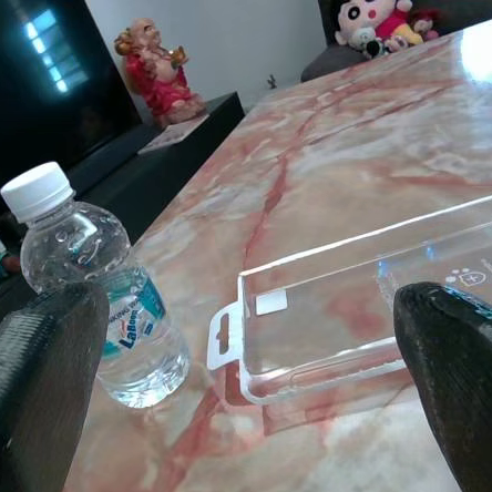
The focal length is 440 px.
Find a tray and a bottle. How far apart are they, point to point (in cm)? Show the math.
Tray: pixel (307, 326), depth: about 23.5 cm
Bottle: pixel (75, 243), depth: about 19.8 cm
Offset in the image plane: about 11.9 cm
Depth offset = 23.5 - 19.8 = 3.7 cm
Straight-line distance = sqrt(offset in the image plane^2 + depth offset^2) = sqrt(11.9^2 + 3.7^2) = 12.5 cm
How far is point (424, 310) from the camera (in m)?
0.087
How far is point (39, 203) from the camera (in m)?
0.189
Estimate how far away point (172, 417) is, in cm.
22.3
